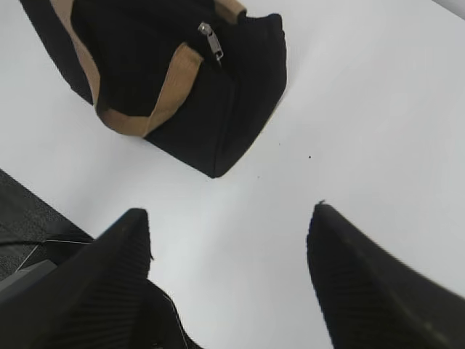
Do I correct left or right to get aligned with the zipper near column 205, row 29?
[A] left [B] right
A
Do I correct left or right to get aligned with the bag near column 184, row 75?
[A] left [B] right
A
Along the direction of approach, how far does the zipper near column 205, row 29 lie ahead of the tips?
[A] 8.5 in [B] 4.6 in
A
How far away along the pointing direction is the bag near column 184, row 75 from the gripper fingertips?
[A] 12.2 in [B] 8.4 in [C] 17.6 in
B
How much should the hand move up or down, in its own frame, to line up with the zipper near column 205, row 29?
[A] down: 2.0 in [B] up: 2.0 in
B
